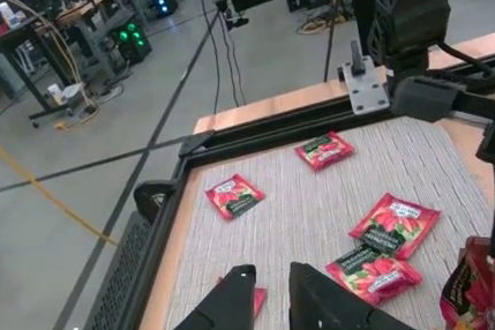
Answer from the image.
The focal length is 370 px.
Query: Find the true width of the red tea sachet at pixel 395,227. Roughly is fine.
Result: About 6 centimeters.
Query: I want the one farther from the camera, the red tea sachet at pixel 395,227 or the red strawberry sachet at pixel 479,298.
Result: The red tea sachet.
Query: For the log: distance between the red strawberry sachet at pixel 479,298 and the red tea sachet at pixel 395,227? Roughly is fine.
Result: About 13 centimeters.
